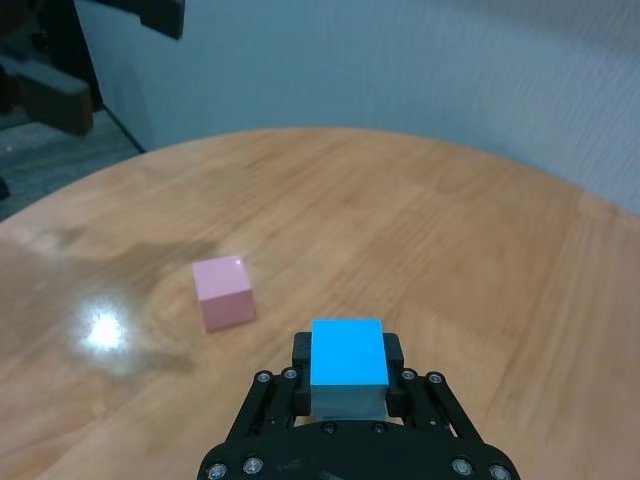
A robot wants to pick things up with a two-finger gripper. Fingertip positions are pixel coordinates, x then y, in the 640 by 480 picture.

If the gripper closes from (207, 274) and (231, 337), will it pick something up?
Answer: Yes

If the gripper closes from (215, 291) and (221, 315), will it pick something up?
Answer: No

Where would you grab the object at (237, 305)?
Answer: [[181, 311], [265, 292]]

